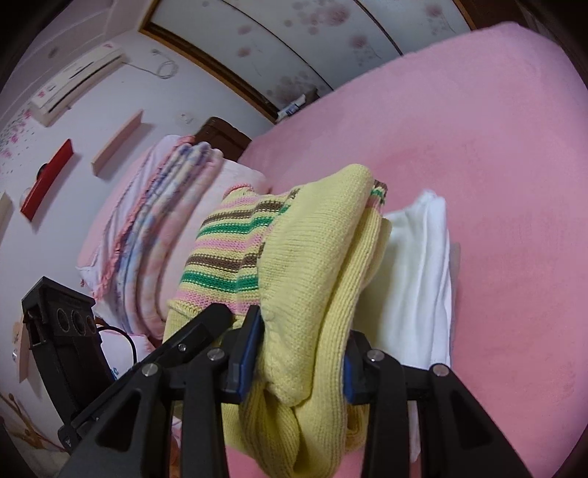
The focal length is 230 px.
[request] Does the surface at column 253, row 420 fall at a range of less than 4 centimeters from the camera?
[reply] No.
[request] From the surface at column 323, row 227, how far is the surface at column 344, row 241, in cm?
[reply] It comes to 1.2 centimeters.
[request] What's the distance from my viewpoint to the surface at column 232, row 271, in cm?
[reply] Around 15.3 centimeters.
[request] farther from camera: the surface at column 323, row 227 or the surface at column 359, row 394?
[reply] It's the surface at column 323, row 227.
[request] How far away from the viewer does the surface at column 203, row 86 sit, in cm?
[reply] 145.7 centimeters or so.
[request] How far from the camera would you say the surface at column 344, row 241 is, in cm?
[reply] 10.3 centimeters or so.
